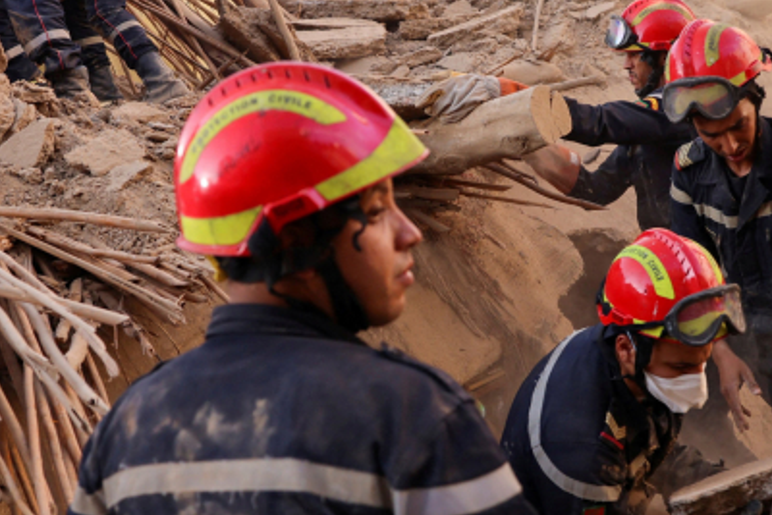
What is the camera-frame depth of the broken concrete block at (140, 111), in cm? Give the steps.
Opposite edges: (110, 113), (167, 112)
Real size across the view ≈ 26.4 cm
Size in pixels = √((167 - 110)² + (113 - 112)²) = 57 px
Focal length ≈ 1020 px
Depth = focal length · real size / size in pixels = 1020 · 26.4 / 57 = 472.4 cm
